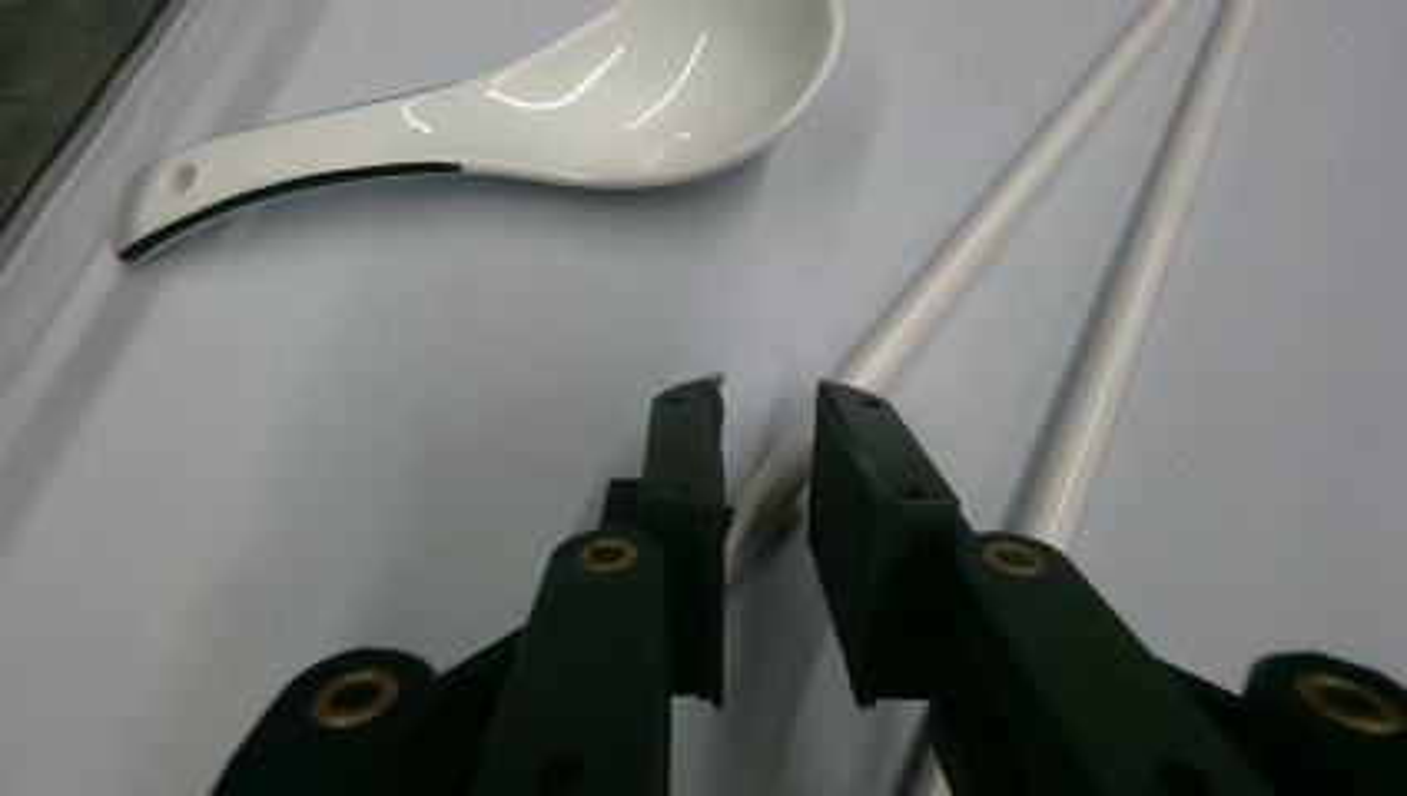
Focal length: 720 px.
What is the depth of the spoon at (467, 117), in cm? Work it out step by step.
Real size: about 12.3 cm
Endpoints: (149, 163), (832, 66)
Apparent size = sqrt((832 - 149)^2 + (163 - 66)^2) = 690 px
Distance from the camera = focal length * real size / apparent size = 720 * 12.3 / 690 = 12.8 cm
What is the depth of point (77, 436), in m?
0.12
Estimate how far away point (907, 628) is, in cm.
7.3
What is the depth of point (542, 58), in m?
0.14
